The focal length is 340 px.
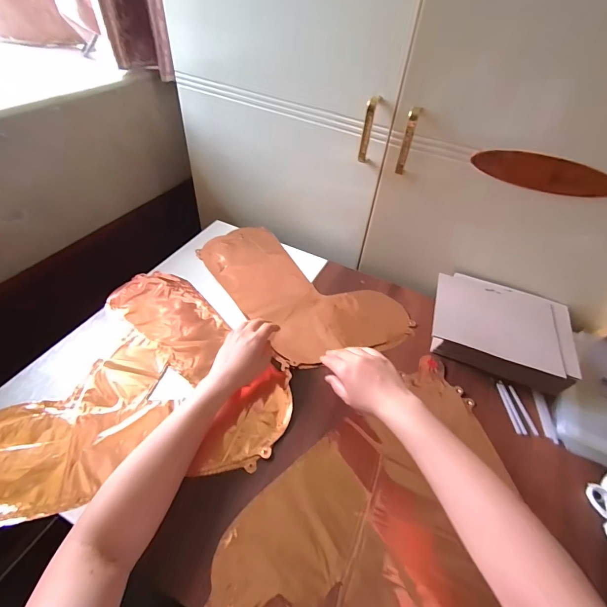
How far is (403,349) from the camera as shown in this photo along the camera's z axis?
577 mm

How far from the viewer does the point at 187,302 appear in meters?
0.608

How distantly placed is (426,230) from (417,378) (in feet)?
0.949

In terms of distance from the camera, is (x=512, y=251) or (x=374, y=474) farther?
(x=512, y=251)

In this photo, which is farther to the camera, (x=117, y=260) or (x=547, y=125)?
(x=117, y=260)

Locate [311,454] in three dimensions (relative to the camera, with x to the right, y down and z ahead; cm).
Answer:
(1.1, 19.7, 44.7)

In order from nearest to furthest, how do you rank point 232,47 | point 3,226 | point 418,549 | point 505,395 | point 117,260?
point 418,549 → point 505,395 → point 3,226 → point 232,47 → point 117,260

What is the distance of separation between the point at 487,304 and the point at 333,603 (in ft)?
1.613

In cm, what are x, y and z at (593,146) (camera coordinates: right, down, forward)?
(56.9, -30.7, 67.2)

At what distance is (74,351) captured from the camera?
1.715 feet

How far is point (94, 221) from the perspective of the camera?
2.641 feet

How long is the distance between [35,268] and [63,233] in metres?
0.093

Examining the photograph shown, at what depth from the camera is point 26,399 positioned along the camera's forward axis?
0.467 metres

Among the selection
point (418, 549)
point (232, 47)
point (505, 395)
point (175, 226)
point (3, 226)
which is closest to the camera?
point (418, 549)

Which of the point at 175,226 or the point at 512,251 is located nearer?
the point at 512,251

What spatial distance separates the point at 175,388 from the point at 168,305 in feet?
0.546

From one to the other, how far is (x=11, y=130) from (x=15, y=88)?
778mm

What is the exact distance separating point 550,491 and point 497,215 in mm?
551

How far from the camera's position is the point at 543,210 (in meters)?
0.701

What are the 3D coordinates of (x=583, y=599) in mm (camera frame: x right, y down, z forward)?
(201, 213, 246)

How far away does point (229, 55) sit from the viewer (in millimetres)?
722

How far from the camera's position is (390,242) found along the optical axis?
67.9 centimetres

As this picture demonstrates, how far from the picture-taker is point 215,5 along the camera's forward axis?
2.171 feet
